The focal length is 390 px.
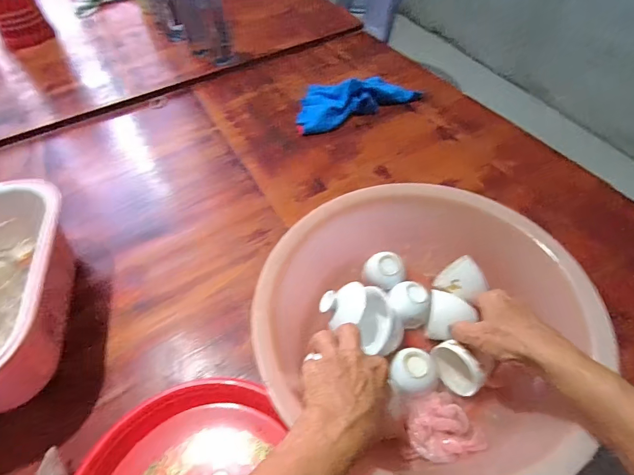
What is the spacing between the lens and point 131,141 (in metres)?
0.750

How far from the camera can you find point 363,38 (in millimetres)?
919

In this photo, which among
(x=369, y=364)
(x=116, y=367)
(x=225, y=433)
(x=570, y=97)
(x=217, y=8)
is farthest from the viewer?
(x=570, y=97)

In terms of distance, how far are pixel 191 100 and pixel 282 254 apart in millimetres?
559

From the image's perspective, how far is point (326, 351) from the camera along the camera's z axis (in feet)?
1.195

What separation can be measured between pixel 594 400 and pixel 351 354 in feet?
0.598

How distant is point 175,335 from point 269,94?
21.50 inches

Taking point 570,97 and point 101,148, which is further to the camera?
point 570,97

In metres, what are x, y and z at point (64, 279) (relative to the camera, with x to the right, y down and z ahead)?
(-0.327, 0.054, 0.503)

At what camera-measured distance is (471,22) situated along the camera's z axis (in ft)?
5.522

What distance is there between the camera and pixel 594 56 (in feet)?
4.083

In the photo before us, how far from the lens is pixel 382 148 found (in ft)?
2.266

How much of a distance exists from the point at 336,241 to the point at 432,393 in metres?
0.200

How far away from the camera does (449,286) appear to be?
1.493 feet

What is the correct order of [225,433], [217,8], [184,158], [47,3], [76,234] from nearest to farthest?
[225,433] → [76,234] → [184,158] → [217,8] → [47,3]

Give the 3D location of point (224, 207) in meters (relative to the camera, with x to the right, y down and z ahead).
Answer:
(-0.151, -0.049, 0.632)

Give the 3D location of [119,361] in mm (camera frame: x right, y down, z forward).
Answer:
(-242, 152, 477)

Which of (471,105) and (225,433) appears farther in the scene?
(471,105)

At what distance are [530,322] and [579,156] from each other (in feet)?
4.686

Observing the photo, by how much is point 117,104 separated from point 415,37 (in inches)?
65.63

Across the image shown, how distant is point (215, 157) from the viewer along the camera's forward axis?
0.710 metres

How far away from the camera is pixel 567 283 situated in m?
0.387
